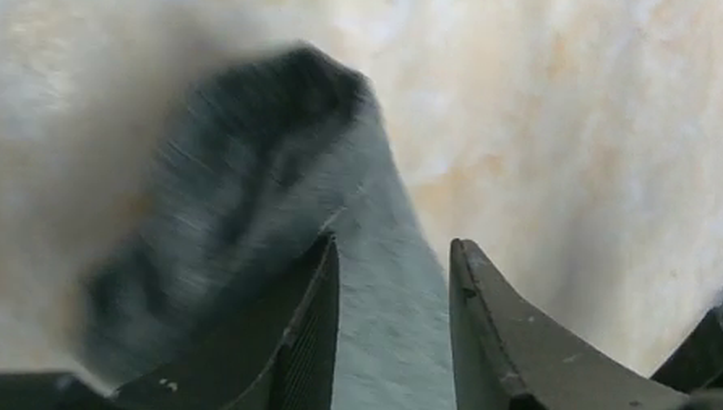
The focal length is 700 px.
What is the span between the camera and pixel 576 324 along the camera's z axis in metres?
0.342

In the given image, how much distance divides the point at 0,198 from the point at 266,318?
6.0cm

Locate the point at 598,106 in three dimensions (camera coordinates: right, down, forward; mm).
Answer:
(105, -44, 304)

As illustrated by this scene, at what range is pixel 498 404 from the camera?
0.080 meters

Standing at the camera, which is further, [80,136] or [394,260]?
[394,260]

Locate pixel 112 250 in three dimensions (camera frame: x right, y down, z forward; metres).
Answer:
(-0.051, 0.009, 0.147)

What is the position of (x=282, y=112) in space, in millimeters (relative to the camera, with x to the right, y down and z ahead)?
(-18, -21, 159)

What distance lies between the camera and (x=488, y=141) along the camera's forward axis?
9.60 inches

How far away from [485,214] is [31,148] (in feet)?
0.536

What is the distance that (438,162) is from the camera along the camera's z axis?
0.736 ft

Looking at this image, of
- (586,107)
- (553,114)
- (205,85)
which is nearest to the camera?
(205,85)

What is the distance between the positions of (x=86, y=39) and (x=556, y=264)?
232mm

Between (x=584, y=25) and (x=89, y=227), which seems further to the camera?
(x=584, y=25)

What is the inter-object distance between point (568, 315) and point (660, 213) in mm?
109

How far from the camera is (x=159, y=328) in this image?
0.493 feet

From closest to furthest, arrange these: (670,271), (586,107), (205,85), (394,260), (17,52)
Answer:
(17,52), (205,85), (394,260), (586,107), (670,271)

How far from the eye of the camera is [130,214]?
0.148 meters

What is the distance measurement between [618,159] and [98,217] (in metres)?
0.263

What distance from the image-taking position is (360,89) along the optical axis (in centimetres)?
16.4

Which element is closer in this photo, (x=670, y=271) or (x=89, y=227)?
(x=89, y=227)

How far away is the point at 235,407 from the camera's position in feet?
0.212

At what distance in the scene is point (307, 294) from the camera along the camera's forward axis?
0.111 metres

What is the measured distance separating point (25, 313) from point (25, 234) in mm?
16
